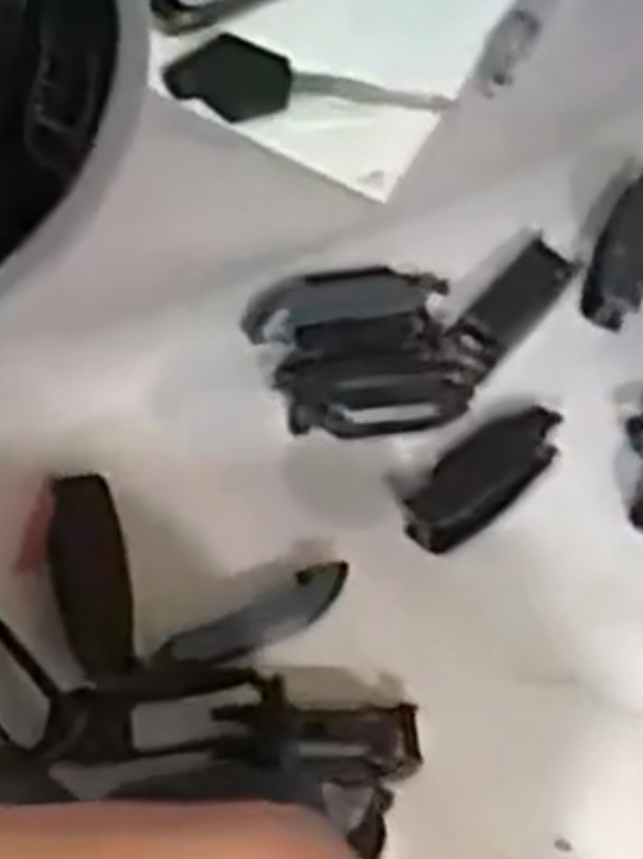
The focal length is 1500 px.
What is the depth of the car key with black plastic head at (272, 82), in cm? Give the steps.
Edges: (200, 44), (441, 113)
Real size ≈ 7.4 cm
Size in the image = √((441 - 200)² + (113 - 44)²) = 251 px
Distance from the camera = focal length × real size / size in the image = 1500 × 7.4 / 251 = 44.2 cm
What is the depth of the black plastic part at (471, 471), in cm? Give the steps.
Edges: (411, 540), (557, 411)
Real size ≈ 5.1 cm
Size in the image = √((557 - 411)² + (540 - 411)²) = 195 px
Distance from the camera = focal length × real size / size in the image = 1500 × 5.1 / 195 = 39.2 cm
